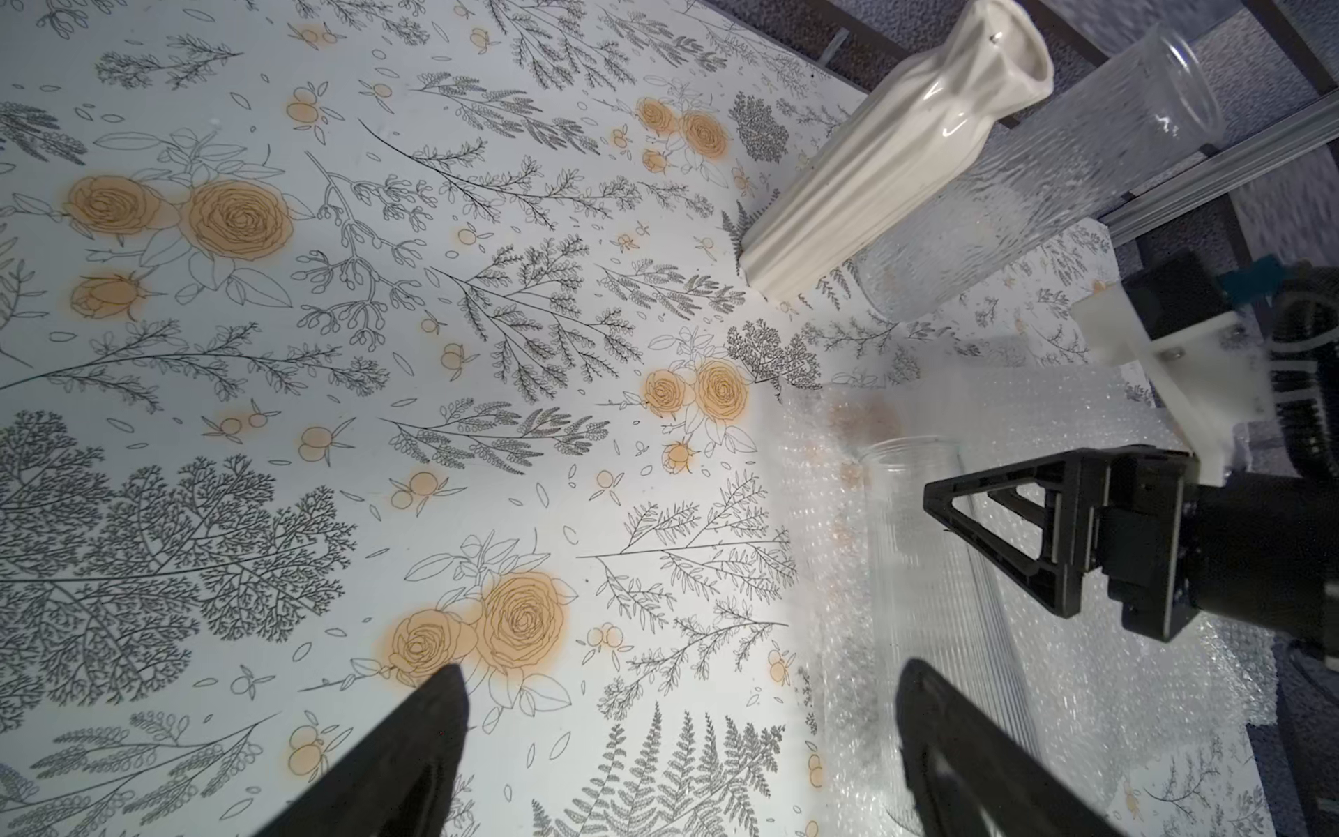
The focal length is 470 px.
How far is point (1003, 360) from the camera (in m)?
0.47
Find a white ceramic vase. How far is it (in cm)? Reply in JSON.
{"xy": [870, 182], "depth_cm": 24.7}
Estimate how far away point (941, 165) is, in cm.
23.0
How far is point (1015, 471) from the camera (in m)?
0.21
